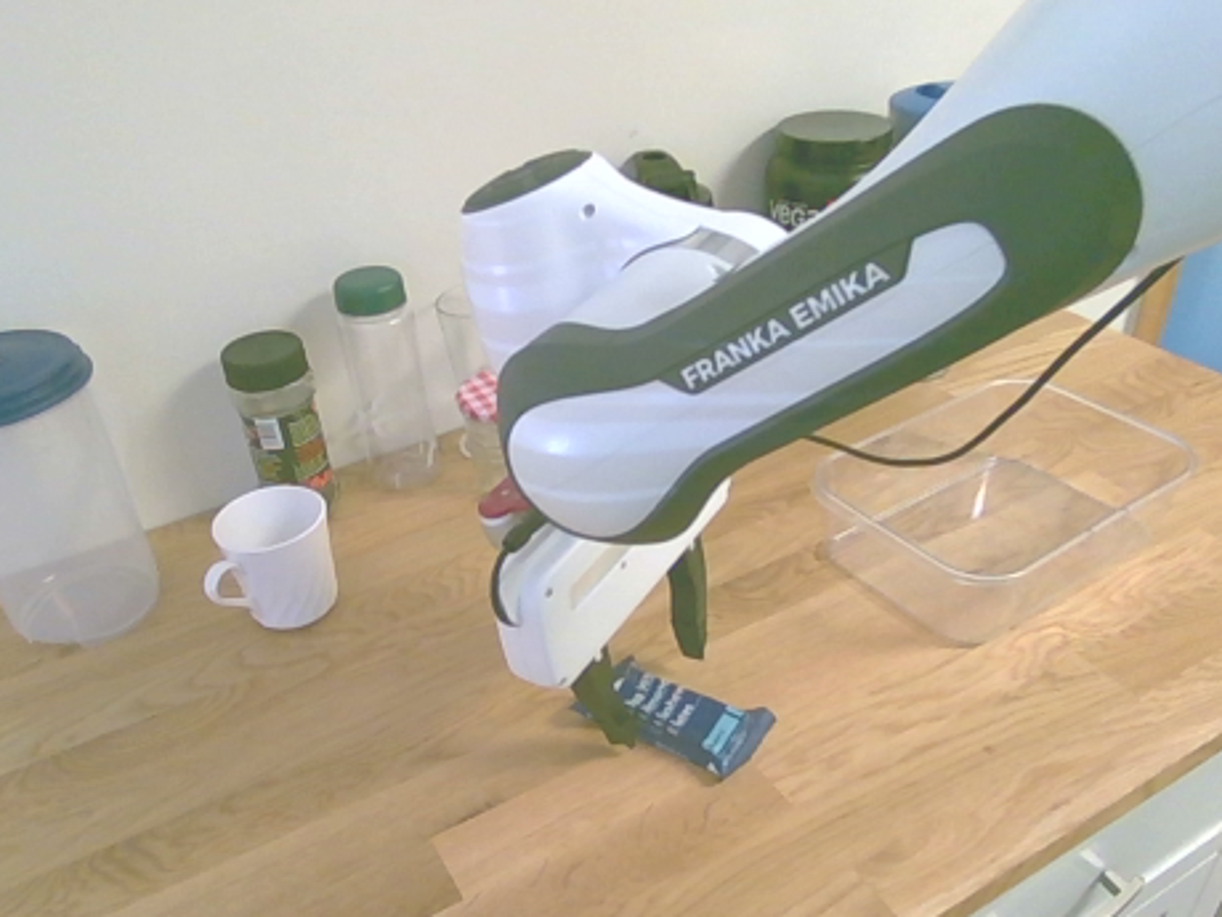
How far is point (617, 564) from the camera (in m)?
0.59
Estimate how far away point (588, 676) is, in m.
0.61
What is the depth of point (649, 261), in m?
0.45
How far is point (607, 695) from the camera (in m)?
0.62
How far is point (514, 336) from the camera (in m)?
0.50
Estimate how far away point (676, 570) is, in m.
0.67
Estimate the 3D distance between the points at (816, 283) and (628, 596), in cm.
30.0
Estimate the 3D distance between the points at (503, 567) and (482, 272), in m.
0.15
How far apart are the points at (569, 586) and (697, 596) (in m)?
0.15
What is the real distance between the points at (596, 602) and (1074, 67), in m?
0.36
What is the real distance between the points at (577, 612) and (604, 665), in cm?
5.7
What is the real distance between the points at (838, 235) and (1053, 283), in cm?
6.3
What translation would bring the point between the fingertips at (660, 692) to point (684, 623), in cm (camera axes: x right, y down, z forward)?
1.7, -4.5, 0.8
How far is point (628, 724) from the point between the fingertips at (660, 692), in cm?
5.3
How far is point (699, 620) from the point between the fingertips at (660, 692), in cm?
5.4
